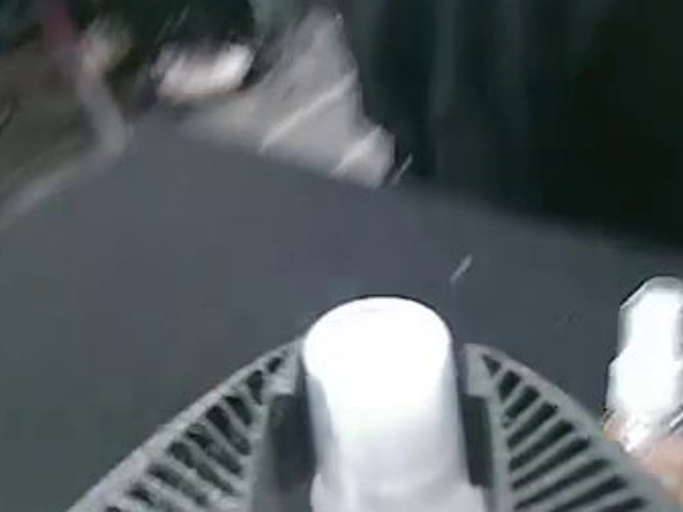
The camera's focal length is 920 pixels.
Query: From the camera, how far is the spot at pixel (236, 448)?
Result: around 4 inches
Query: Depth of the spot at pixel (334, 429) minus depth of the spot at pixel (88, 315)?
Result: around -18 inches
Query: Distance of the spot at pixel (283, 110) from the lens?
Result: around 75 inches
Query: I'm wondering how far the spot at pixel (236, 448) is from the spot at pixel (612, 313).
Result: around 16 inches
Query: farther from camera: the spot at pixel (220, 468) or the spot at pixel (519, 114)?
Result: the spot at pixel (519, 114)
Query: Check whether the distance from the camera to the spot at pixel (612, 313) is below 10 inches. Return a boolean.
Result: false
